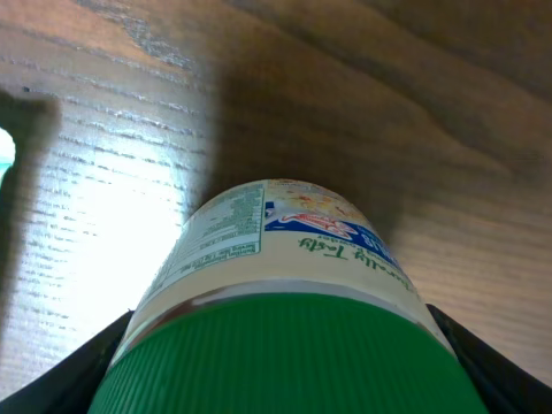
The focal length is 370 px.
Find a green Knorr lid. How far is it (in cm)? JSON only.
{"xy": [277, 352], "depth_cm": 5.0}
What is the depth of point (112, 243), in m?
0.118
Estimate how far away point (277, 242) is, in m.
0.072
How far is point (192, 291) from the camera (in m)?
0.063
